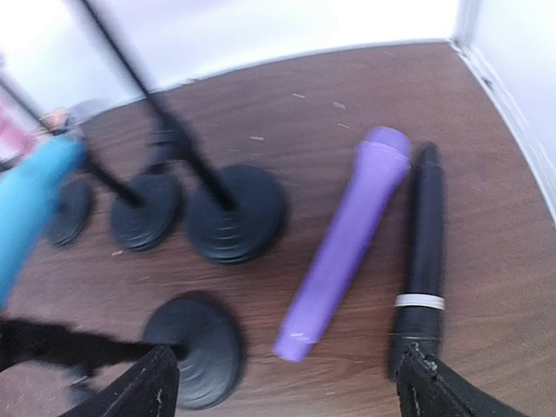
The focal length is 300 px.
From the camera's own point of view, is the black microphone @ (420, 307) toward its right or left?
Answer:
right
Left or right: which direction should I push the purple microphone @ (380, 165) to close its gap with the photo's centre line?
Answer:
left
Where should a highlight box go to cover the purple microphone @ (380, 165), right or left?
Answer:
right
